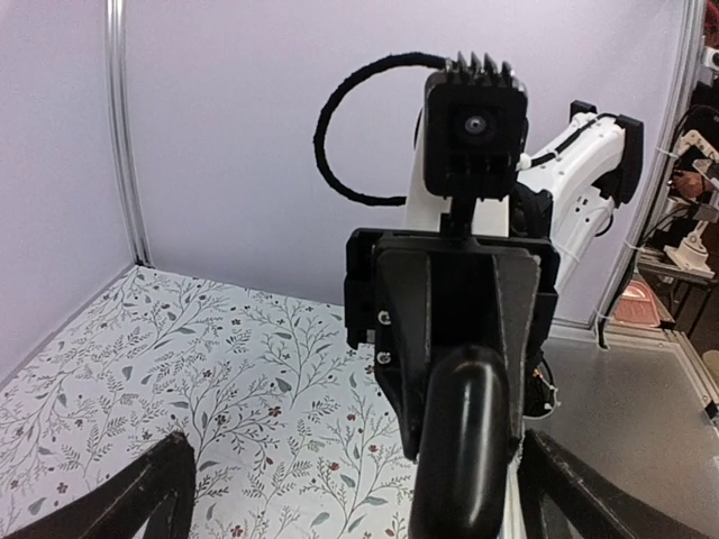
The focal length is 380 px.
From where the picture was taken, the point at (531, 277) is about 140 millimeters away.
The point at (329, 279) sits 755 millimeters from the camera.
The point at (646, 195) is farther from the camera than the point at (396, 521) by 164 millimeters.
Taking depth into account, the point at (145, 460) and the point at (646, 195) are 733 millimeters apart.
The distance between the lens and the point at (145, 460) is 73 millimeters.
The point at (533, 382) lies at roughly 549 millimeters from the camera.
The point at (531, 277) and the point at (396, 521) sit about 361 millimeters from each other.
